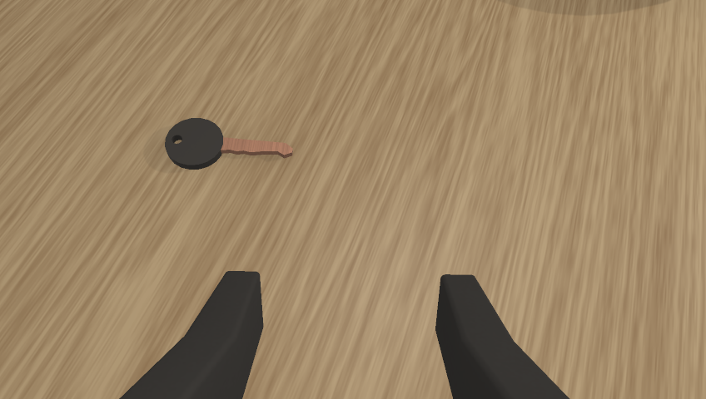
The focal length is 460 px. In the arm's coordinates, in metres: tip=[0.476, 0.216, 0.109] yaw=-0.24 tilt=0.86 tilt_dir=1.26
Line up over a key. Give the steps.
Key: pixel (212, 145)
Where the gripper would land, going straight down: (337, 337)
Offset right in the picture ≈ -0.050 m
Offset up in the picture ≈ 0.071 m
Picture right, in the arm's axes = (cos(yaw), sin(yaw)) = (cos(-0.24), sin(-0.24)) = (0.971, -0.238)
Picture up, in the arm's axes = (-sin(yaw), cos(yaw)) = (0.238, 0.971)
Move = offset right · picture right + offset up · picture up = -0.050 · (0.971, -0.238) + 0.071 · (0.238, 0.971) = (-0.032, 0.081) m
Target = tip + move = (0.476, 0.216) + (-0.032, 0.081) = (0.444, 0.297) m
Length of the move = √((-0.032)² + 0.081²) = 0.087 m
Already lined up (within 0.02 m)? 0.087 ≥ 0.02, so no
